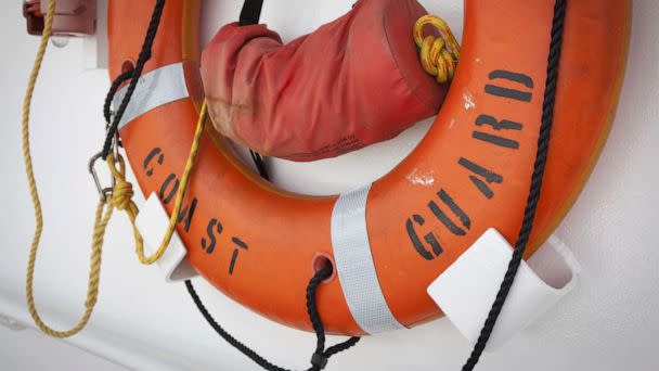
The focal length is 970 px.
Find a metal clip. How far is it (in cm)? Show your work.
Pixel: (95, 178)
Endpoints: (91, 156), (105, 201)
Size in the image = √((105 - 91)² + (201 - 156)²) = 47 px
Physical size ≈ 6.3 cm
Depth = focal length × physical size / size in the image = 970 × 6.3 / 47 = 130.0 cm
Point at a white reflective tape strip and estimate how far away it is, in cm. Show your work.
Pixel: (359, 264)
Endpoints: (343, 194), (373, 333)
Size in the image = √((373 - 343)² + (333 - 194)²) = 142 px
Physical size ≈ 16.5 cm
Depth = focal length × physical size / size in the image = 970 × 16.5 / 142 = 112.7 cm
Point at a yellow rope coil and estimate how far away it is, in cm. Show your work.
Pixel: (437, 48)
Endpoints: (426, 15), (448, 80)
Size in the image = √((448 - 426)² + (80 - 15)²) = 69 px
Physical size ≈ 7.7 cm
Depth = focal length × physical size / size in the image = 970 × 7.7 / 69 = 108.2 cm
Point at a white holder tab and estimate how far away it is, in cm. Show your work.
Pixel: (486, 280)
Endpoints: (437, 303), (579, 268)
Size in the image = √((579 - 437)² + (303 - 268)²) = 146 px
Physical size ≈ 15.9 cm
Depth = focal length × physical size / size in the image = 970 × 15.9 / 146 = 105.6 cm
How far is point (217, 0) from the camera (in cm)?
138.7
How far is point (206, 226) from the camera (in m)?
1.22
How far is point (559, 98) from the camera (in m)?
1.00
